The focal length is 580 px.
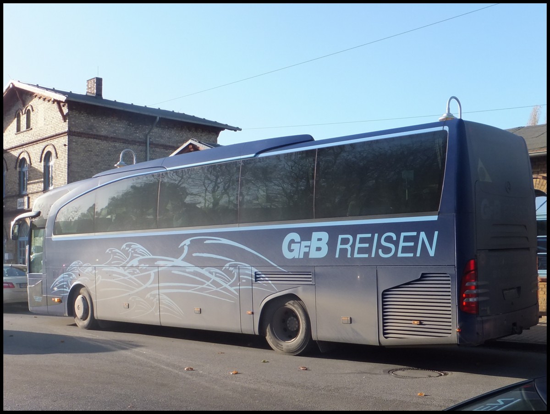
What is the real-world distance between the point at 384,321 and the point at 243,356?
273 centimetres

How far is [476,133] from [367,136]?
1.61 metres

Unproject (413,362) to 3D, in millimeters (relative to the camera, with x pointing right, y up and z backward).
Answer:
(2183, -2446, -9180)

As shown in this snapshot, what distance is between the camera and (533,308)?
30.0ft

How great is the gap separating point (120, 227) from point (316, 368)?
20.6 ft

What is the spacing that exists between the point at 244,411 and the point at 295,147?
16.7 feet

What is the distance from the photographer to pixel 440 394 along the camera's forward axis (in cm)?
677

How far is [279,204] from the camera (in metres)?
9.97

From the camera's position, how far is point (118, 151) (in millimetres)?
29219

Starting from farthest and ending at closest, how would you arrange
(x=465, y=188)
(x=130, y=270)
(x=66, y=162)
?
1. (x=66, y=162)
2. (x=130, y=270)
3. (x=465, y=188)

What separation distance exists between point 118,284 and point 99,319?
3.94 feet

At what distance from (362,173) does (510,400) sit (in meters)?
6.28

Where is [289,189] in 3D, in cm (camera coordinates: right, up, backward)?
(24, 29, -984)

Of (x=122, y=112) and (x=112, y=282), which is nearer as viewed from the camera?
(x=112, y=282)

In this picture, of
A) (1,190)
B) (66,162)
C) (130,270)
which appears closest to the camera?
(1,190)

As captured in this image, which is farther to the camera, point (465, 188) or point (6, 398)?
point (465, 188)

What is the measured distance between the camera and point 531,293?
30.0 feet

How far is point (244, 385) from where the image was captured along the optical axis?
24.2ft

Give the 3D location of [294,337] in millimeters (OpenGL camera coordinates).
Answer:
(324, -2220, -9945)

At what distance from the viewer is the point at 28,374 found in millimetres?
8109

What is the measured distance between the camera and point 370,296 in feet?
28.5

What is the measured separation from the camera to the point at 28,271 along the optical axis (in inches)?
627

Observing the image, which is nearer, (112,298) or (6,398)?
(6,398)
